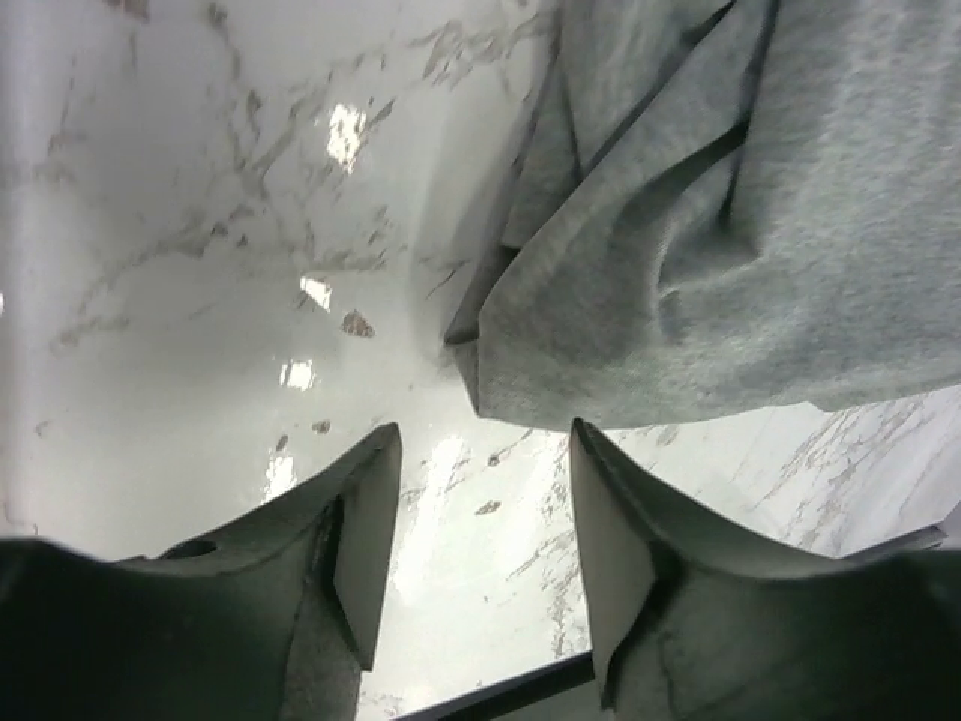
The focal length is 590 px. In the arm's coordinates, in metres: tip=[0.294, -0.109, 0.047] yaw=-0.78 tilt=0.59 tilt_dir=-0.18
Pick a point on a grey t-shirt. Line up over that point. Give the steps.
Grey t-shirt: at (732, 232)
Spot straight below the gripper: (422, 366)
Offset right in the picture ≈ 0.064 m
Offset up in the picture ≈ 0.046 m
Picture right, in the arm's axes = (cos(yaw), sin(yaw)) = (cos(-0.78), sin(-0.78)) = (0.711, -0.703)
Picture up, in the arm's axes = (-sin(yaw), cos(yaw)) = (0.703, 0.711)
Move = offset right × picture right + offset up × picture up = 0.064 × (0.711, -0.703) + 0.046 × (0.703, 0.711) = (0.078, -0.012) m
Target = tip + move = (0.294, -0.109) + (0.078, -0.012) = (0.372, -0.121) m
Length of the move = √(0.078² + (-0.012)²) = 0.079 m
Lined up to begin with (within 0.02 m)? 0.079 ≥ 0.02, so no
